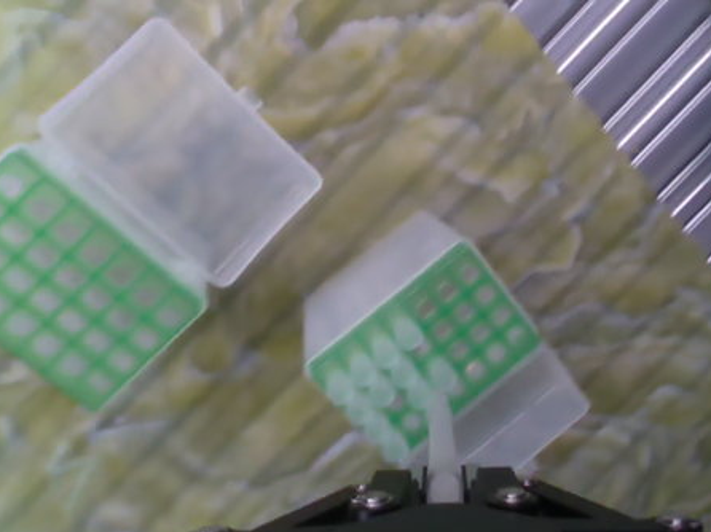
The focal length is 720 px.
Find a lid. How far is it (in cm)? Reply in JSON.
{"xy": [163, 134], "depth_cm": 49.2}
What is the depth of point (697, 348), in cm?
65.4
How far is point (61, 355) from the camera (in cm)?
38.7
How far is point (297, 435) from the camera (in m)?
0.579
